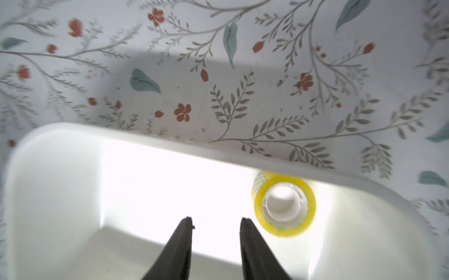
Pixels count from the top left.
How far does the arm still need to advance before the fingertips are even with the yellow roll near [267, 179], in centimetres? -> 3.6 cm.
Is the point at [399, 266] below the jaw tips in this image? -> Yes.
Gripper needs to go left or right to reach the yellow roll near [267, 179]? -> Right.
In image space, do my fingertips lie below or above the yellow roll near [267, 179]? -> Below.
